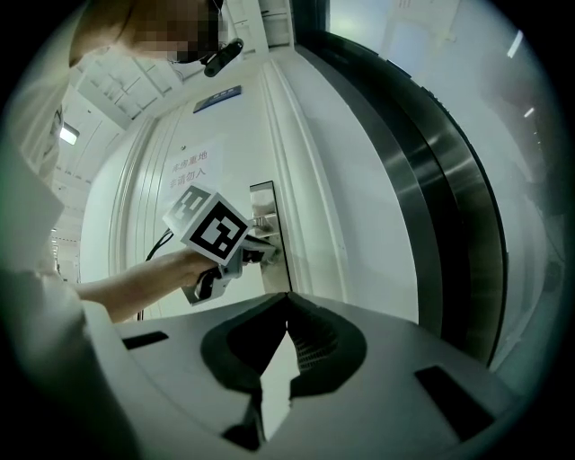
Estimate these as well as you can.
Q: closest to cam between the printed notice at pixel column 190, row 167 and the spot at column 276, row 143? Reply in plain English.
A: Between the printed notice at pixel column 190, row 167 and the spot at column 276, row 143, the one closer to the camera is the spot at column 276, row 143.
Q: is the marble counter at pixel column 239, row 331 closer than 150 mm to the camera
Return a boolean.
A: I don't see the marble counter anywhere in the frame.
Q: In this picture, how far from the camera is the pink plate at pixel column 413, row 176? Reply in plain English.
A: I don't see any pink plate in this image.
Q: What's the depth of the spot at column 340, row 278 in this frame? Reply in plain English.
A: The spot at column 340, row 278 appears at a camera distance of 254 mm.
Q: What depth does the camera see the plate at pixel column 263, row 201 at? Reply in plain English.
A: The range from the camera to the plate at pixel column 263, row 201 is 364 mm.
